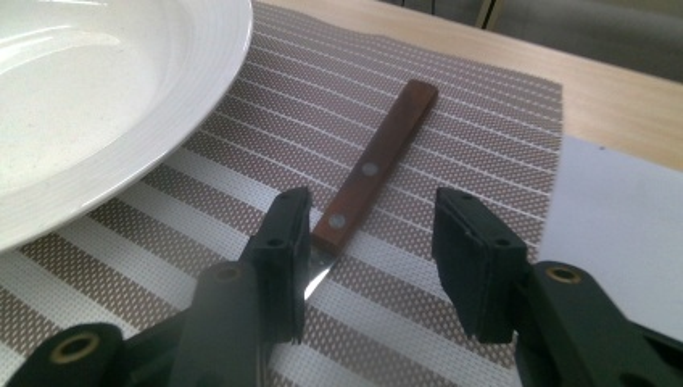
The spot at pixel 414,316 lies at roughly eleven centimetres from the camera.
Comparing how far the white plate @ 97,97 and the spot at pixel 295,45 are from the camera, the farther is the spot at pixel 295,45.
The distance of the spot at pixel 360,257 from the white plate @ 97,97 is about fifteen centimetres.
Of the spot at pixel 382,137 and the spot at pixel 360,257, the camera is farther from the spot at pixel 382,137.
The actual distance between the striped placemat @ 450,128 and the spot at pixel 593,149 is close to six centimetres.
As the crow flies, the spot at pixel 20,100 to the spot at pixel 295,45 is fourteen centimetres.
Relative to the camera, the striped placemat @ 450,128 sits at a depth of sixteen centimetres.
